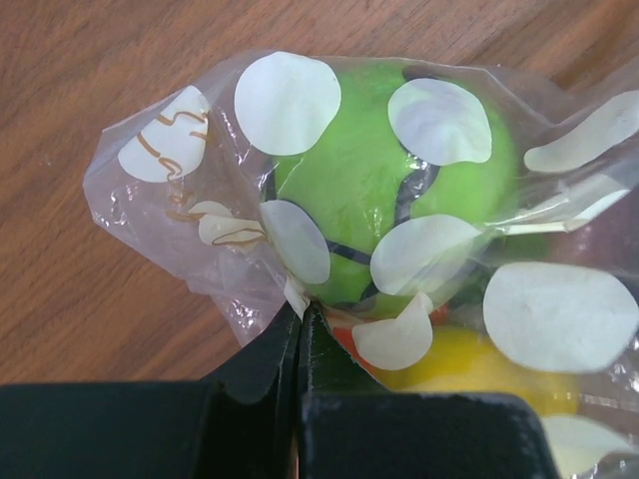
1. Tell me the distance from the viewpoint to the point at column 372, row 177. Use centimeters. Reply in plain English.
The distance from the camera to the point at column 372, row 177 is 12.4 centimeters.
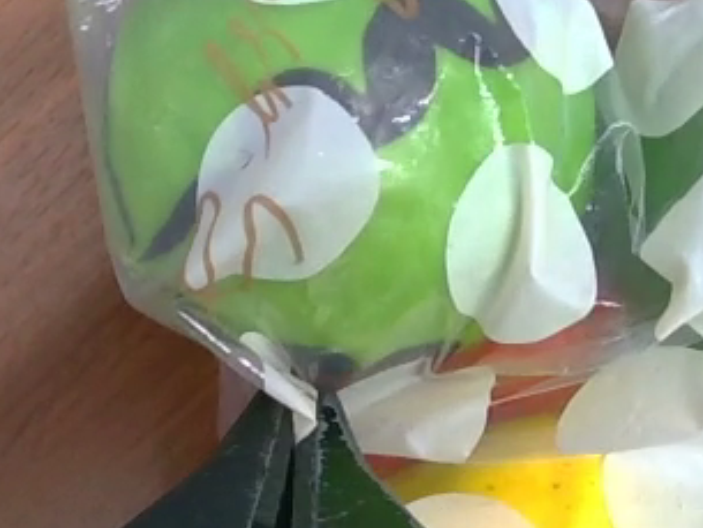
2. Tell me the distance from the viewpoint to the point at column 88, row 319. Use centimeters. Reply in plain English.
The distance from the camera to the point at column 88, row 319 is 19.3 centimeters.
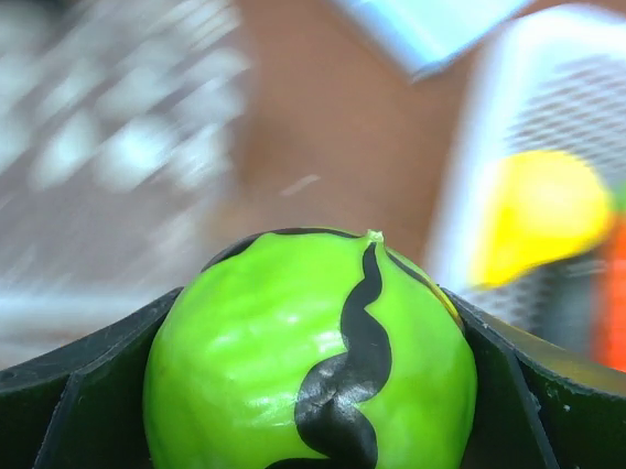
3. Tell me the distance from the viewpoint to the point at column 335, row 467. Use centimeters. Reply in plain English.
The distance from the camera to the point at column 335, row 467 is 7.6 centimeters.
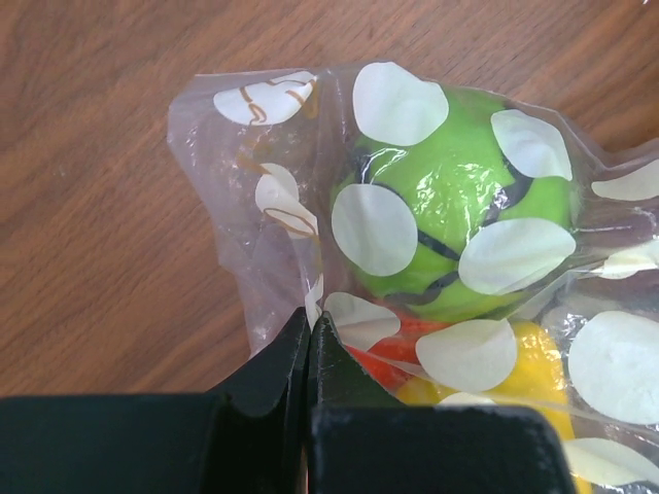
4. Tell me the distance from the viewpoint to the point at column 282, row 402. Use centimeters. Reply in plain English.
The distance from the camera to the point at column 282, row 402 is 6.9 centimeters.
